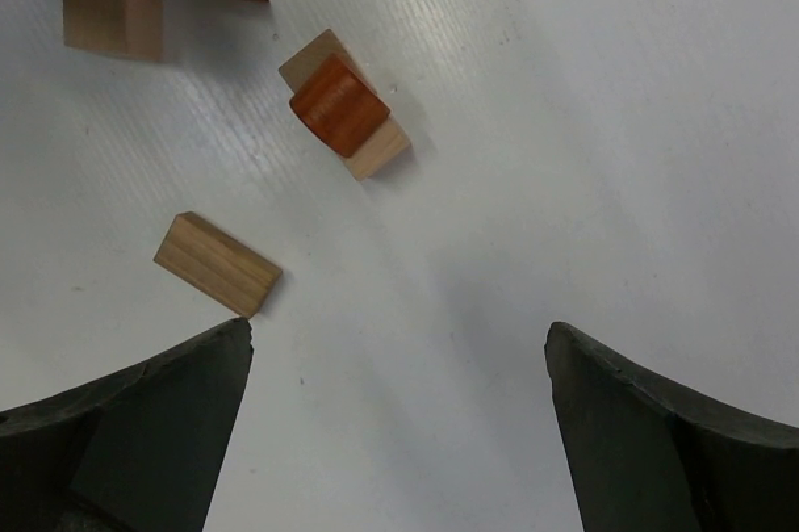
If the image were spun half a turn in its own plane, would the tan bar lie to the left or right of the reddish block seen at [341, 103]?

right

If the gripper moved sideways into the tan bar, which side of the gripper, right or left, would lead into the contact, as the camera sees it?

left

